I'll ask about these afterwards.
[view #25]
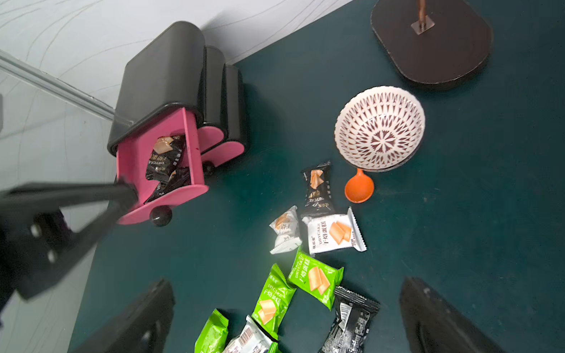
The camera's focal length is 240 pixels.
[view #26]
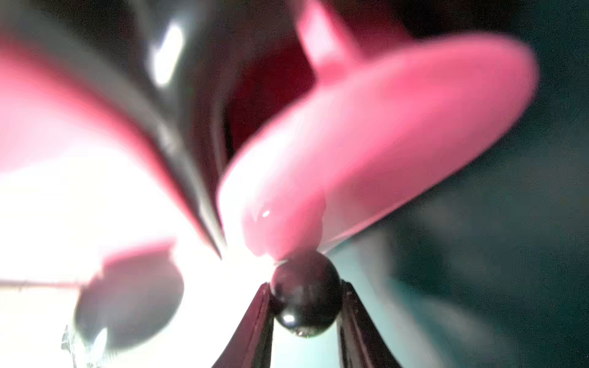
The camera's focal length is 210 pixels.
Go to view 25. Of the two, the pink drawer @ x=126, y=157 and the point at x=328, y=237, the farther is the pink drawer @ x=126, y=157.
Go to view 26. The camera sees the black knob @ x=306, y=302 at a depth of 7.5 cm.
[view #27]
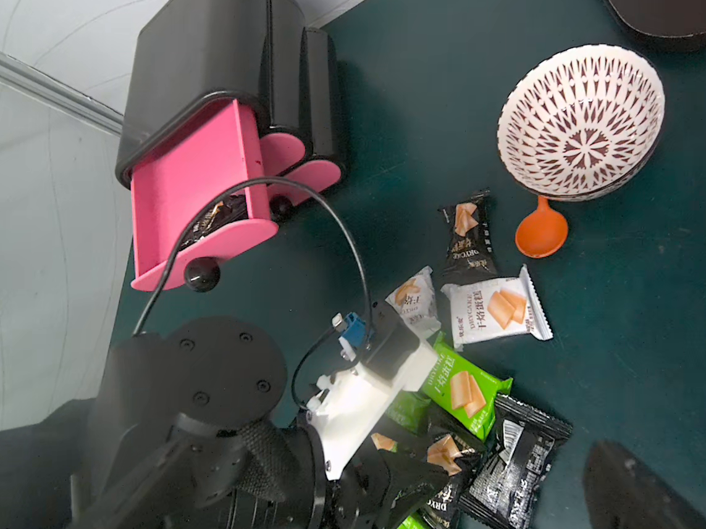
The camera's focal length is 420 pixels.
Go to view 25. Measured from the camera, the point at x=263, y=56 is 56.7 cm away.
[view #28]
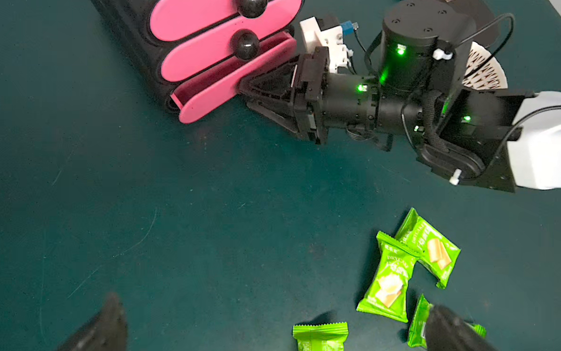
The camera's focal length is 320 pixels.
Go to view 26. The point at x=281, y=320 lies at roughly 7.7 cm from the camera.
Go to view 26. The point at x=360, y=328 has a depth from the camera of 6.2 cm.
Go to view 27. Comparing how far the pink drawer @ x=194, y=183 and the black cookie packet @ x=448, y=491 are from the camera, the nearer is the black cookie packet.
